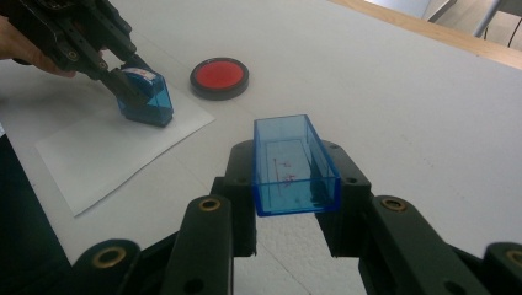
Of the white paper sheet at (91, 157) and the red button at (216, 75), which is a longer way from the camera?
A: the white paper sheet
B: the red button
B
